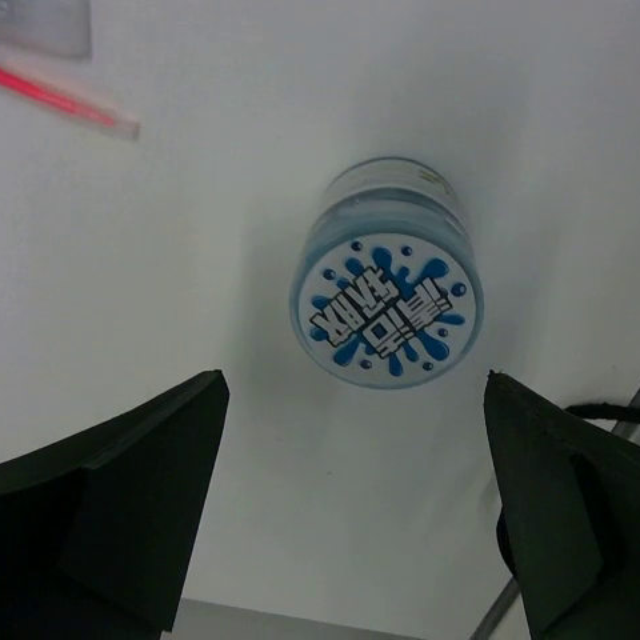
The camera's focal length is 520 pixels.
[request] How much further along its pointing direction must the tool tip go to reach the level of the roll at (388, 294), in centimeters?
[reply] Roughly 3.1 centimeters.
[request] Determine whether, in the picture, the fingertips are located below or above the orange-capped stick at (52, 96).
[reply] Below.
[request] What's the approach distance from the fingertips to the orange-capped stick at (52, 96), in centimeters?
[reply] Roughly 11.6 centimeters.
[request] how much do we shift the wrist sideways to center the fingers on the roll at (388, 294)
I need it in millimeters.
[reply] Right by 12 millimeters.
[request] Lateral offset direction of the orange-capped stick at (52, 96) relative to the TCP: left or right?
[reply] Left.
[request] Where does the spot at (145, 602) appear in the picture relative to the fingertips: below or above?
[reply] Below.
